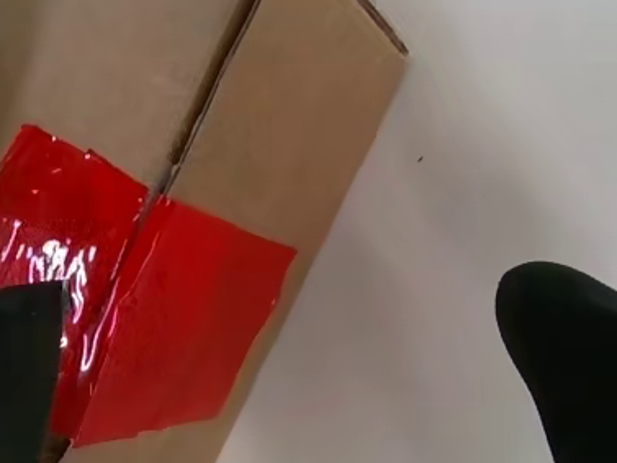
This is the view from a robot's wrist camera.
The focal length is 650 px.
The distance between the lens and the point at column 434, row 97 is 15.9 cm.
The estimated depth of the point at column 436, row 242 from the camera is 15.2 cm.
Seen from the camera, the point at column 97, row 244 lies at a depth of 11.5 cm.
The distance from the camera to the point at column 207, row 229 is 12.5 cm.
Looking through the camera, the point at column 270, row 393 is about 17.1 cm away.
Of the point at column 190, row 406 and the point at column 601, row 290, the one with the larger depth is the point at column 190, row 406.
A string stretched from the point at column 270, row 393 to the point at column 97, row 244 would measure 7.5 cm.
